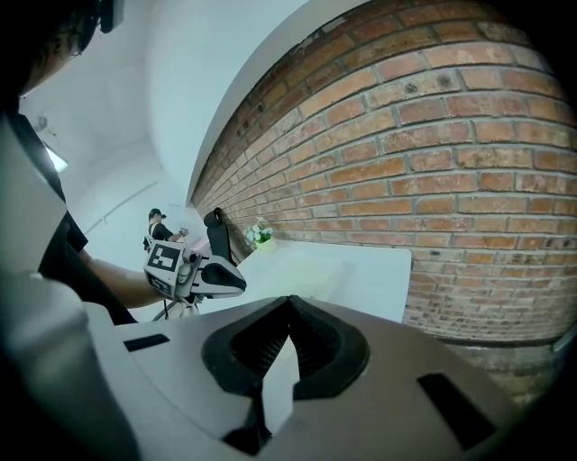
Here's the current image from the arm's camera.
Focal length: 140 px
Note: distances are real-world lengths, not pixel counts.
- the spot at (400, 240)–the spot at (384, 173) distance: 23 centimeters.
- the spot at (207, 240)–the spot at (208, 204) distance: 74 centimeters.
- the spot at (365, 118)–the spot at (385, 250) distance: 42 centimeters.
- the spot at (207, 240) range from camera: 199 centimeters.
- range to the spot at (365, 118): 26 centimeters.
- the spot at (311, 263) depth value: 55 centimeters.
